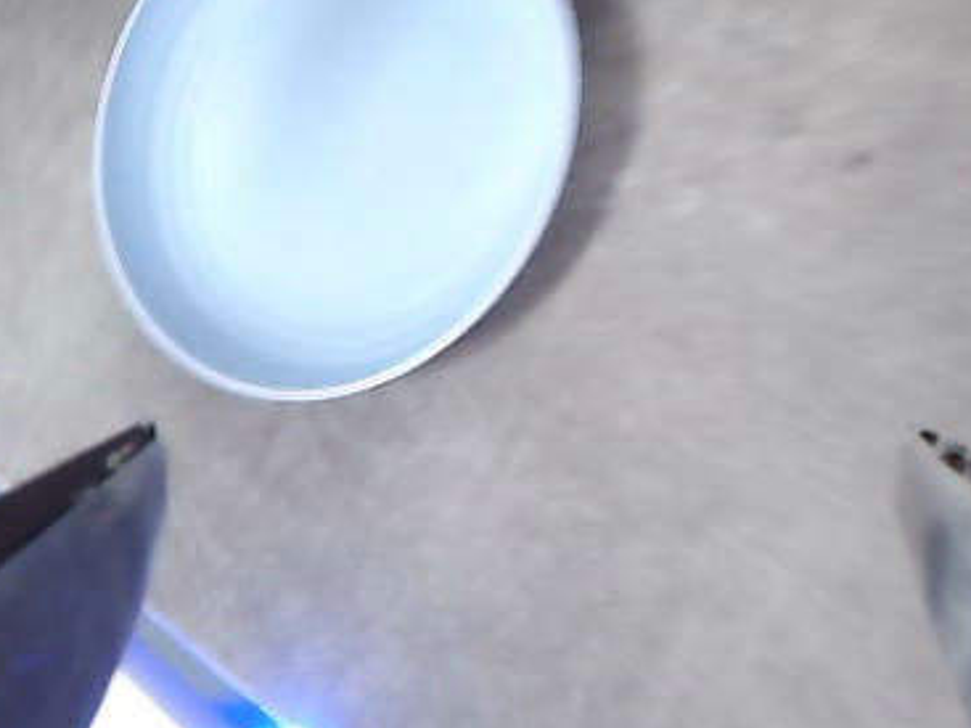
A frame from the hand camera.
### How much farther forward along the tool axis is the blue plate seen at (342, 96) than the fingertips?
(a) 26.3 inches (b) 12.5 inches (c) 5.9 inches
(b) 12.5 inches

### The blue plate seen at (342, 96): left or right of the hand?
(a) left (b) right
(a) left

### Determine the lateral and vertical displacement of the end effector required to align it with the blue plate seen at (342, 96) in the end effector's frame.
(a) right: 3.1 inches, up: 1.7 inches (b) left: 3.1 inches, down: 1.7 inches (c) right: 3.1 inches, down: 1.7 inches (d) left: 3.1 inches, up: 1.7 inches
(b) left: 3.1 inches, down: 1.7 inches

